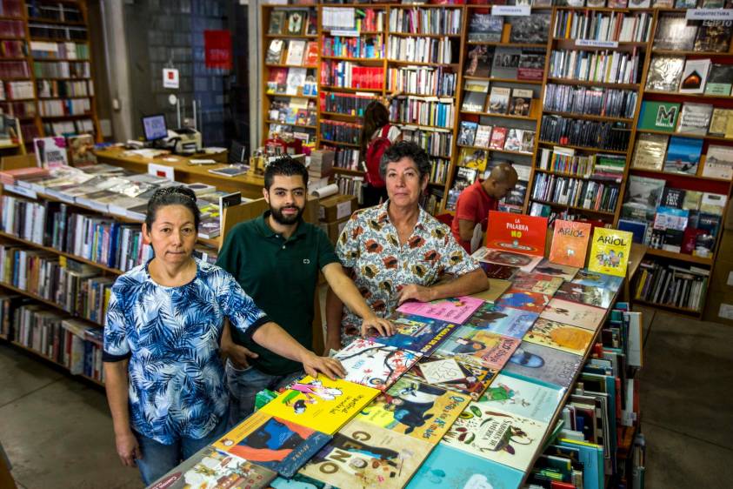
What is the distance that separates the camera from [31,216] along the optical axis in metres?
4.07

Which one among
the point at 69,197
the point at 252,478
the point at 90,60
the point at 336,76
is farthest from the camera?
the point at 90,60

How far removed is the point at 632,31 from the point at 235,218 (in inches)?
173

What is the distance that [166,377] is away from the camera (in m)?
1.93

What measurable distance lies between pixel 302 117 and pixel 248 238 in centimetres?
550

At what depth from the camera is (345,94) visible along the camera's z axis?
23.3ft

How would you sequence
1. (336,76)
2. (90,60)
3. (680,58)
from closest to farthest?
(680,58)
(336,76)
(90,60)

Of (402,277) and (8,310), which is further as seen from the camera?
(8,310)

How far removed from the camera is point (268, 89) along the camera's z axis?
307 inches

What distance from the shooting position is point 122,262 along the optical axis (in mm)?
3666

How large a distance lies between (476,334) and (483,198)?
2.05 metres

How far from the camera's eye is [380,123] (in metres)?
5.95

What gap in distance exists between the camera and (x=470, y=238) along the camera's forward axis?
3852mm

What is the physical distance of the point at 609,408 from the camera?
6.18 ft

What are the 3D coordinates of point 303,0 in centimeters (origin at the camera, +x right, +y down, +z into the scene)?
(-82, -320, 727)

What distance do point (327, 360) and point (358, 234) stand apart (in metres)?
0.82

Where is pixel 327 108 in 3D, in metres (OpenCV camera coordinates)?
(-0.51, -1.78, 7.24)

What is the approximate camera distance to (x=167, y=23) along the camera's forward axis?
8.61 m

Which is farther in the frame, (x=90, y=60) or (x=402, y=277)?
(x=90, y=60)

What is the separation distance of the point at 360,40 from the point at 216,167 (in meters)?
2.67

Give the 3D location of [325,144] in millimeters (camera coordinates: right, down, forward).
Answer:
(-547, -1344, 7414)

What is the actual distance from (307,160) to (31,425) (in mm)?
2808

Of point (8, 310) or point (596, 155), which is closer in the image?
point (8, 310)
